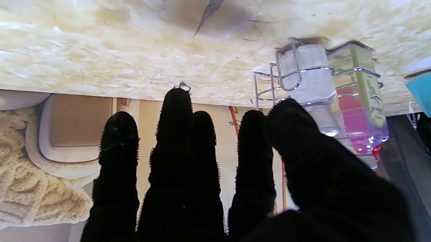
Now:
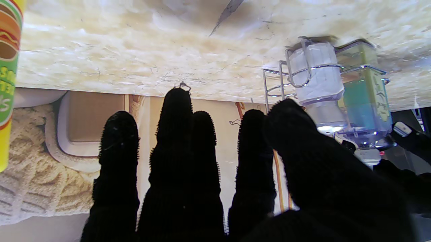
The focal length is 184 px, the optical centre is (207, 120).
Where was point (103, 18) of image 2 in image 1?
[77, 15]
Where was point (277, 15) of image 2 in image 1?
[263, 14]
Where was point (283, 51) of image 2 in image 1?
[273, 53]
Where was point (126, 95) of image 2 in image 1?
[114, 98]
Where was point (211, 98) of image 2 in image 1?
[203, 102]
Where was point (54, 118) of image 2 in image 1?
[35, 122]
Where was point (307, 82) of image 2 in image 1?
[297, 85]
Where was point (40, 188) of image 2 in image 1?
[18, 196]
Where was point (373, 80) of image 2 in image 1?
[367, 83]
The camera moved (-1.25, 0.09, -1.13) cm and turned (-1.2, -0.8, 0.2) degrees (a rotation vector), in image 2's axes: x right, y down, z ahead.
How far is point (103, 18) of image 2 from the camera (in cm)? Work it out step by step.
Match in image 1: (77, 15)
Lens distortion: small
Without the rotation = (77, 15) rotated by (1.2, 0.8, -0.2) degrees = (79, 11)
Disparity in x = 79 - 103 = -24 px
Pixels from centre = 79 - 207 = -128 px
Depth = (focal length * move right - pixels from centre * move ahead) / disparity = (184 * (-1.25) - (-128) * (-1.13)) / (-24) = (-230 - 144.64) / (-24) = -374.64 / (-24) = 15.6 cm
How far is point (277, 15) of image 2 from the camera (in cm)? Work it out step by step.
Match in image 1: (263, 14)
Lens distortion: small
Without the rotation = (263, 14) rotated by (1.2, 0.8, -0.2) degrees = (266, 8)
Disparity in x = 266 - 277 = -11 px
Pixels from centre = 266 - 207 = 59 px
Depth = (focal length * move right - pixels from centre * move ahead) / disparity = (184 * (-1.25) - 59 * (-1.13)) / (-11) = (-230 - (-66.67)) / (-11) = -163.33 / (-11) = 14.8 cm
